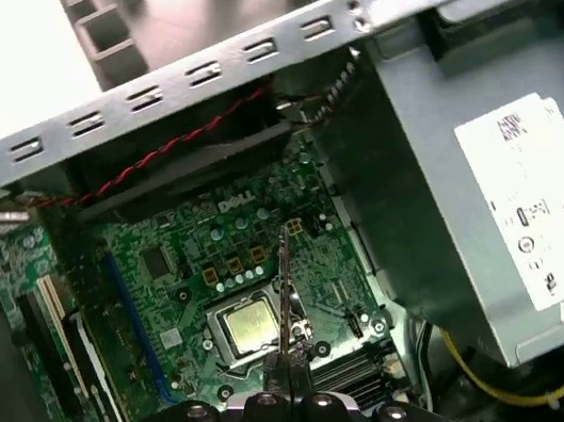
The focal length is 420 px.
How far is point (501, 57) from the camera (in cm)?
16.6
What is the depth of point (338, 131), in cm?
24.9
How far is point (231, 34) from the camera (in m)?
0.316
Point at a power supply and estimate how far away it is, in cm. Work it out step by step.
Pixel: (484, 178)
Edge pixels: (421, 27), (553, 348)
Apparent size = √((553 − 421)² + (348 − 27)²) = 347 px
True size ≈ 13.6 cm
Depth = focal length × true size / apparent size = 420 × 13.6 / 347 = 16.5 cm
